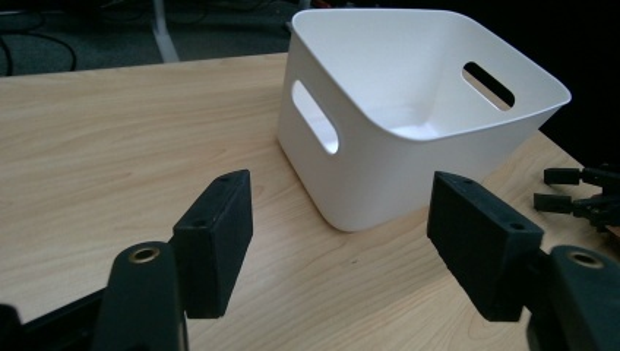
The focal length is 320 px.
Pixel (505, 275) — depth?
0.070 m
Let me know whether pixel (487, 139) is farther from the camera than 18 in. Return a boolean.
False
